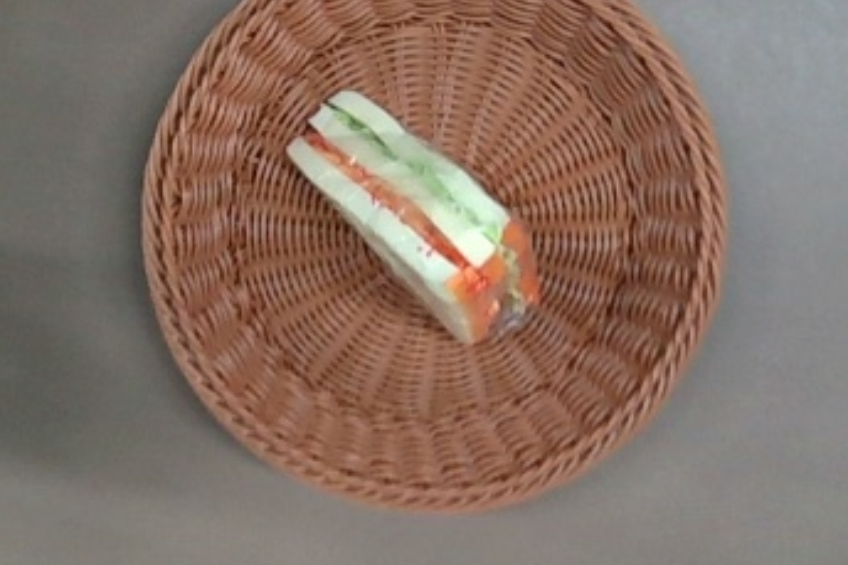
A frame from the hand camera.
Prompt: I'm trying to figure out which is smaller in real life, the basket at pixel (612,366) or the sandwich. Which is it?
Response: The sandwich.

Prompt: with the basket at pixel (612,366) as reference, is the sandwich up or down in the image
Response: Up.

Prompt: Toward which side of the frame must the sandwich be moved to get to the basket at pixel (612,366)? Say left or right.
Response: Right.

